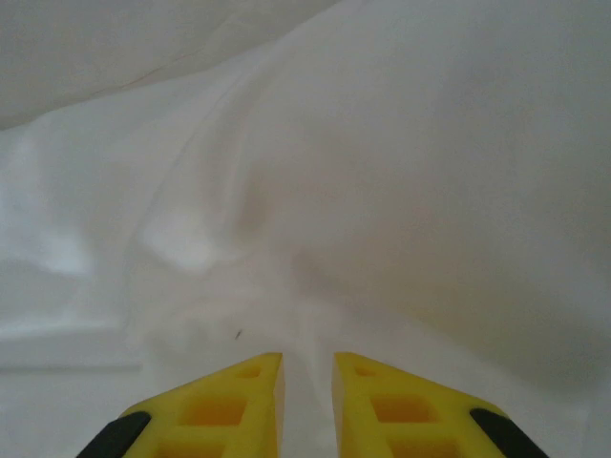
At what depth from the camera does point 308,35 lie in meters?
0.118

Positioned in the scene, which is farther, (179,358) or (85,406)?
(85,406)

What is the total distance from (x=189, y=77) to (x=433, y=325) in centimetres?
12.4

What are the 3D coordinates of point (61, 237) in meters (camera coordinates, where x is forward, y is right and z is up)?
(0.181, -0.116, -0.003)

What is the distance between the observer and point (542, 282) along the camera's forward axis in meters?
0.115

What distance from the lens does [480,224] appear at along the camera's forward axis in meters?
0.116

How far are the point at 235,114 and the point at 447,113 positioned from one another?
0.232 ft

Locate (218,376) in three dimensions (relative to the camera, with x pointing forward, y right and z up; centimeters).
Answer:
(7.7, -1.7, -3.0)

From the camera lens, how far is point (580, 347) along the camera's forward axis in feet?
0.381

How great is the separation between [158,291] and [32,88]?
10.3cm

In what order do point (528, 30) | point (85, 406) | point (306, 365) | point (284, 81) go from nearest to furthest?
point (528, 30)
point (284, 81)
point (306, 365)
point (85, 406)

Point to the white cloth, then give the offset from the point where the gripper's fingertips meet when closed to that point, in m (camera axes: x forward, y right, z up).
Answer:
[382, 190], offset (0.030, 0.025, 0.048)

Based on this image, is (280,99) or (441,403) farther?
(280,99)

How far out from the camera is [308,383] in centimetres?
15.4

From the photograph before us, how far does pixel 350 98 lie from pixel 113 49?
0.313 feet

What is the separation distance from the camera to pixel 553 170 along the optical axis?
10.6 cm

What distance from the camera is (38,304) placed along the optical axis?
200 mm

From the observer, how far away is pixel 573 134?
0.102m
